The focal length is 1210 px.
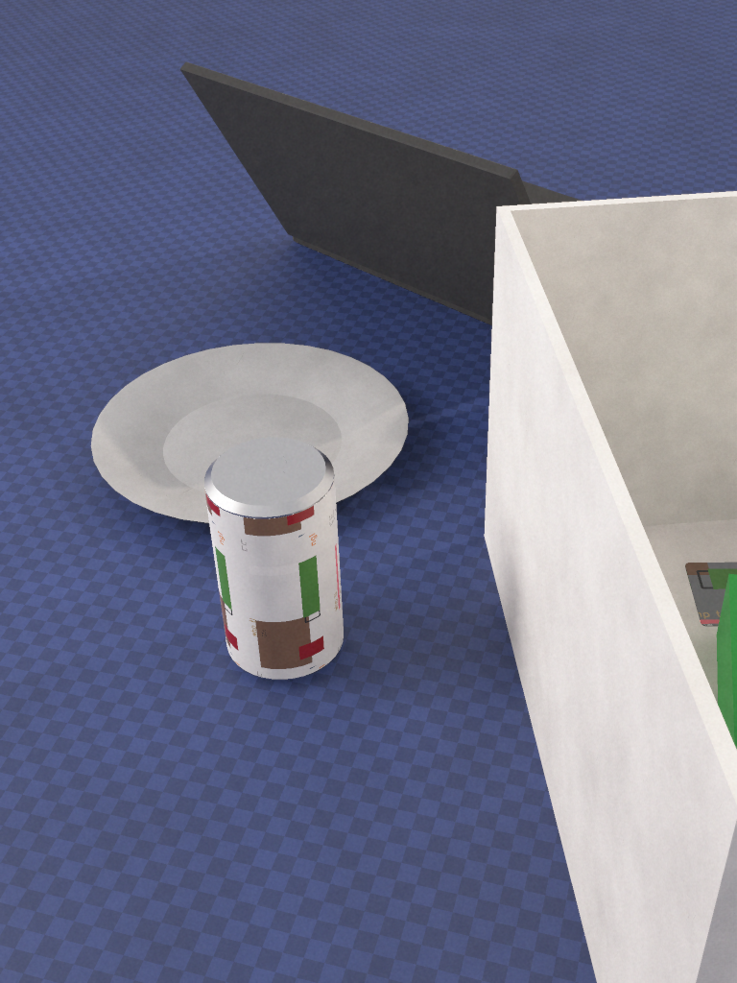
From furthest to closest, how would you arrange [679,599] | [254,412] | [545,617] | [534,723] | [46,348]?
[46,348]
[254,412]
[679,599]
[534,723]
[545,617]

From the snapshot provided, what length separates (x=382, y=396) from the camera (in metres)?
0.852

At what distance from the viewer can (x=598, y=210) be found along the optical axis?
0.619 metres

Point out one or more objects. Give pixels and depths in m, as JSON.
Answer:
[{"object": "can", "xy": [276, 556], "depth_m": 0.602}]

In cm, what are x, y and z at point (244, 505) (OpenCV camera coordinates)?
(-6.1, 0.7, 58.9)

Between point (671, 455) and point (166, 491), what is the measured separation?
0.318m

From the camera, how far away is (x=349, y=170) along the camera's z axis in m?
0.884

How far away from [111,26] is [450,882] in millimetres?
1385

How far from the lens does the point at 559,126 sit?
128.9 centimetres

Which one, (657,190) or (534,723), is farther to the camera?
(657,190)

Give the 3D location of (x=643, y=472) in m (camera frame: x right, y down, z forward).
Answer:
(0.165, -0.011, 0.726)

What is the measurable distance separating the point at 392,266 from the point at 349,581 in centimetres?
35.9

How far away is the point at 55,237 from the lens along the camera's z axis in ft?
3.642

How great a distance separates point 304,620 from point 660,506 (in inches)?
9.73

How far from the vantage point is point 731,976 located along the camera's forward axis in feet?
1.214

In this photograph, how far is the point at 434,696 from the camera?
64.9 cm

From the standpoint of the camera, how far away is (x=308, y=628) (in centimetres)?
63.8

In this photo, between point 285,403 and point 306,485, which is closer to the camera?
point 306,485
